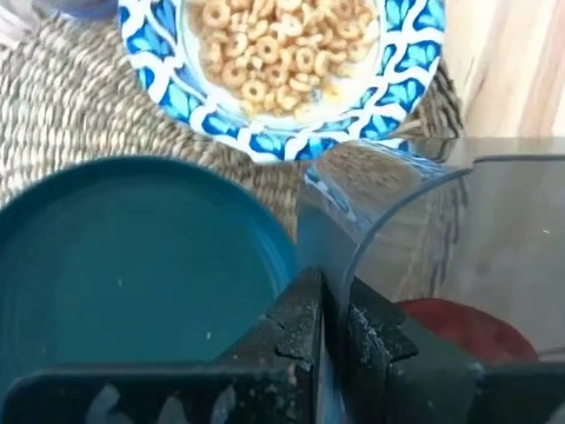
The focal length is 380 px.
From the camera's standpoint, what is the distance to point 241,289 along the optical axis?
0.237 metres

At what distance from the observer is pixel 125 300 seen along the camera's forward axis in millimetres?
229

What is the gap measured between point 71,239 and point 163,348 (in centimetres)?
8.4

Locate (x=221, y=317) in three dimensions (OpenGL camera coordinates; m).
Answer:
(-0.038, -0.065, -0.237)

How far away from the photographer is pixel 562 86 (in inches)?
11.07

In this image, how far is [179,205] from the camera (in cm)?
22.7

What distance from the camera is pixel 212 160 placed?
0.246 m

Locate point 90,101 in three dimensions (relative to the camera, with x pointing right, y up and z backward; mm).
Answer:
(-120, 68, -238)

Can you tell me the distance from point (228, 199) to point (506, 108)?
0.214m

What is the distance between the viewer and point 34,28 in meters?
0.236

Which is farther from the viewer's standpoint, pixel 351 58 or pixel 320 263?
pixel 351 58

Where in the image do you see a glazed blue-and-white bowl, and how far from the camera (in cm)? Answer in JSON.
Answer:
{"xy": [286, 71], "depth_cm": 23.6}

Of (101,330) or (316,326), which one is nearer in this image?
(316,326)

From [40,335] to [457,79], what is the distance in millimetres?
318

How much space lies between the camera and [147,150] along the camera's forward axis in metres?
0.242

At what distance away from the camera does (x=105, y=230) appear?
224 millimetres

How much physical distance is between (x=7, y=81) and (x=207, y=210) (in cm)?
14.6

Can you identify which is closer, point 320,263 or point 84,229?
point 320,263
